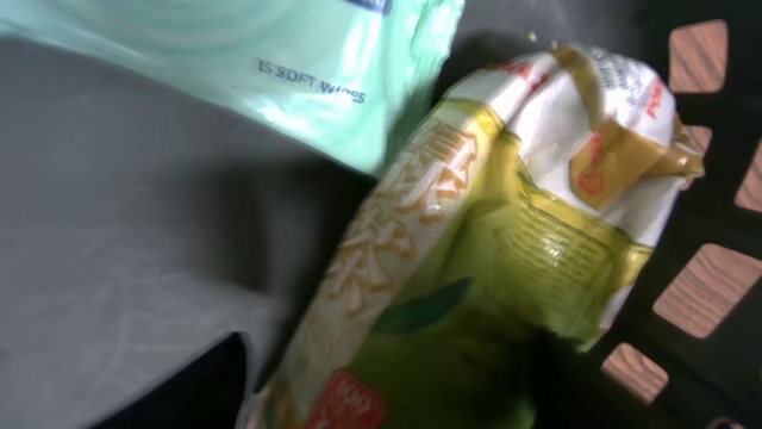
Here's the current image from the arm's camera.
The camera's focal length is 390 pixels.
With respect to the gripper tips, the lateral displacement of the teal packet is 2.8 cm left.
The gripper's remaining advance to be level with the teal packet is 2.5 cm.
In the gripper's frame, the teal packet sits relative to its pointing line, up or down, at 6.9 cm up.
